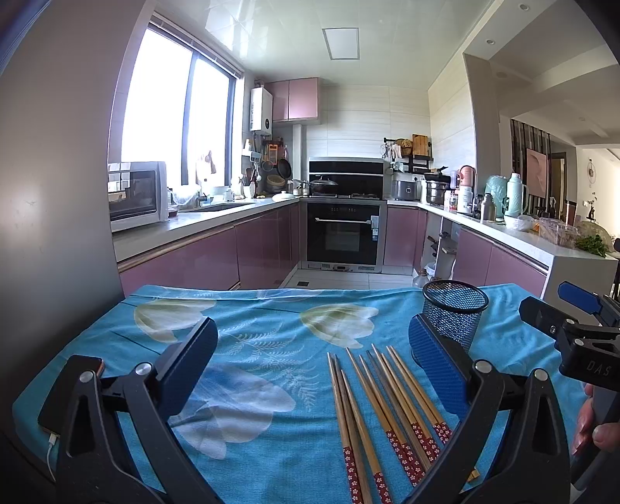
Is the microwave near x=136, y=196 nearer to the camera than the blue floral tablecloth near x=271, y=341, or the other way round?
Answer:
The blue floral tablecloth
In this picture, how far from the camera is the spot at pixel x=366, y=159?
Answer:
2.65m
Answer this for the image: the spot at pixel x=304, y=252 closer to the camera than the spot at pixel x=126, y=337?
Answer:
No
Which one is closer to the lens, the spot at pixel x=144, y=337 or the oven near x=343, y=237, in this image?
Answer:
The spot at pixel x=144, y=337
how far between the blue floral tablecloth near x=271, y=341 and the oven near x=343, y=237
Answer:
2.22m
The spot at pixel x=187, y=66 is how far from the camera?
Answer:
1.30m
